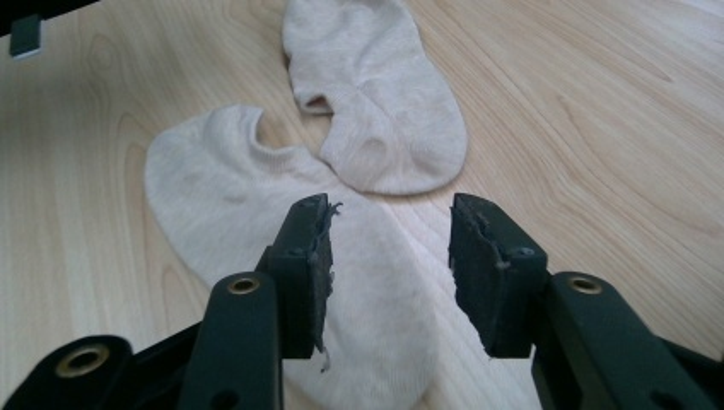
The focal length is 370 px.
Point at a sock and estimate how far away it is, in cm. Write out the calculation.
Location: (366, 76)
Opposite edges: (317, 113), (431, 65)
Apparent span = sqrt((431 - 317)^2 + (113 - 65)^2) = 124 px
Actual span: about 7.7 cm
Distance from the camera = focal length * actual span / apparent span = 370 * 7.7 / 124 = 23.0 cm
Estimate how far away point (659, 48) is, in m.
0.220
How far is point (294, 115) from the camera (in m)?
0.220
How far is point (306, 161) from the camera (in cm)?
19.3
